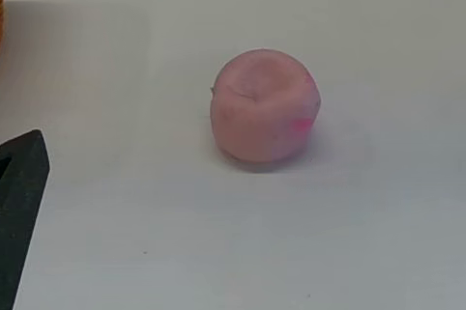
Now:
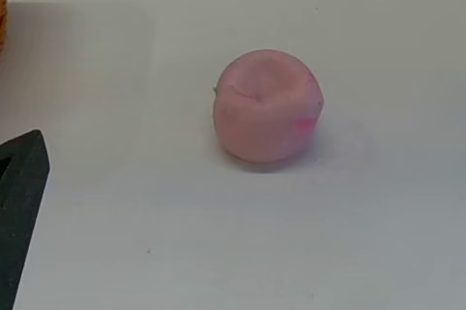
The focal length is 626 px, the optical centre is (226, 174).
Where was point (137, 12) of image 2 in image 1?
[135, 11]
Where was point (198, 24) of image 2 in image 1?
[196, 23]
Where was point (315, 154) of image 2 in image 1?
[313, 154]
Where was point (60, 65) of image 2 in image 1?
[57, 64]
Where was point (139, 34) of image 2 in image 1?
[137, 33]
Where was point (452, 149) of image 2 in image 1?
[450, 149]
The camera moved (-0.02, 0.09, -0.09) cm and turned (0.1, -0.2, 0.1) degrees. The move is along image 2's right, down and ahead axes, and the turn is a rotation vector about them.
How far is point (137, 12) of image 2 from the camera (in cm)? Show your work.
Same point in image 1: (135, 11)
Lens distortion: small
Corrected for the turn = (135, 11) rotated by (-0.1, 0.2, -0.1) degrees = (137, 12)
Parallax in x = 137 − 137 = 0 px, too small to triangulate
Estimated depth ≈ 46.5 cm
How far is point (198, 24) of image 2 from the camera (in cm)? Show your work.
Same point in image 1: (196, 23)
Lens distortion: small
Corrected for the turn = (196, 23) rotated by (-0.1, 0.2, -0.1) degrees = (198, 24)
Parallax in x = 198 − 198 = 0 px, too small to triangulate
Estimated depth ≈ 45.0 cm
